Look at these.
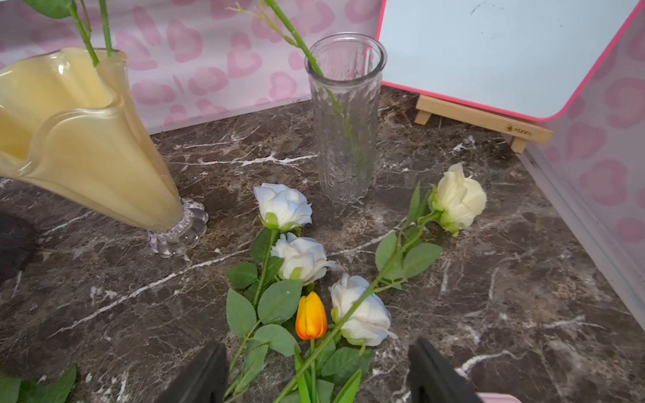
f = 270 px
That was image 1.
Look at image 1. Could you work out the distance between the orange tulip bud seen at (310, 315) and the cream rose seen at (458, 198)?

21.9 cm

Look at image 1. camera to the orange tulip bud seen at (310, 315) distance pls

28.8 cm

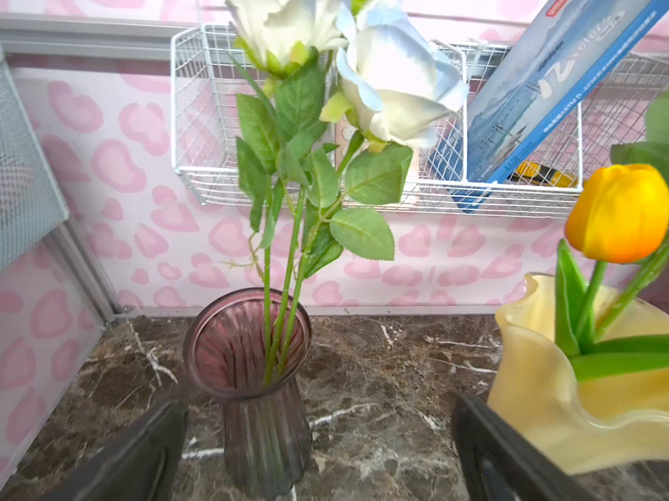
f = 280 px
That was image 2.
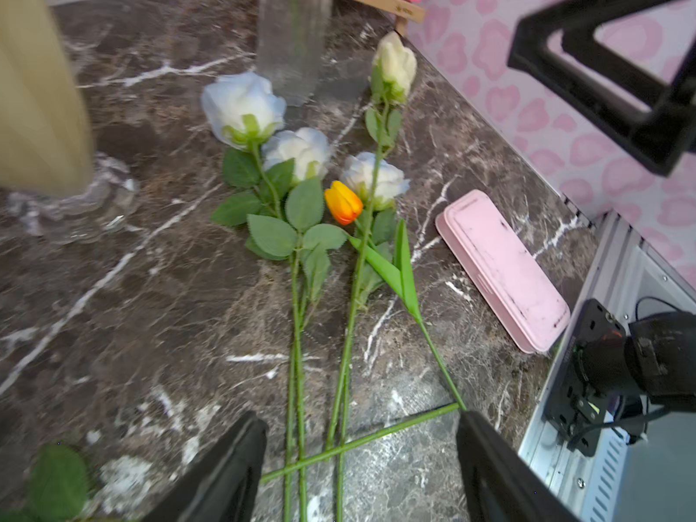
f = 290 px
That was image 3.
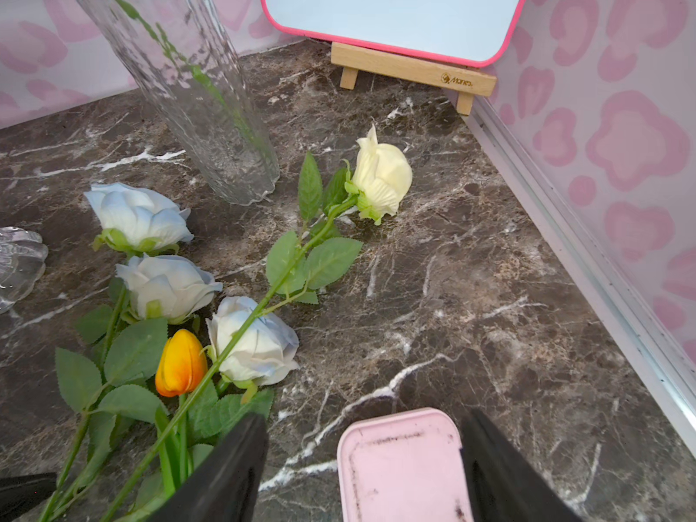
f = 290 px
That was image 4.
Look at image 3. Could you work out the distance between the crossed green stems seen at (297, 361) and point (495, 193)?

38.2 cm

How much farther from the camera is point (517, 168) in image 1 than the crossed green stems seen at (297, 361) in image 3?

13.7 cm

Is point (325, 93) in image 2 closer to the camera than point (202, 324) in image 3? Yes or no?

yes

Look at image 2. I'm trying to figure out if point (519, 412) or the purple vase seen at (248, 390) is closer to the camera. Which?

the purple vase seen at (248, 390)

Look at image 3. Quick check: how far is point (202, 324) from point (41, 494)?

13.9 cm

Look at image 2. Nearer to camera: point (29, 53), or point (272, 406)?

point (272, 406)

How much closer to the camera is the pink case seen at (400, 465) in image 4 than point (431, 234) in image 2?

28.2 cm

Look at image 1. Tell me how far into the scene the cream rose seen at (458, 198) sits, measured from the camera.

33.2 cm

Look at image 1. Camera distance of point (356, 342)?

28.6 cm

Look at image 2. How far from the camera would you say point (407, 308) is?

53.9 cm

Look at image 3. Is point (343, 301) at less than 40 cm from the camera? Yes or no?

yes

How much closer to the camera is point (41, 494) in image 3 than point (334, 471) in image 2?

12.4 cm

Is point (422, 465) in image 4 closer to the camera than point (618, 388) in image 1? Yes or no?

yes

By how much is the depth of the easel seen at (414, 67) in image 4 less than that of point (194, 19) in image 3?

6.4 cm

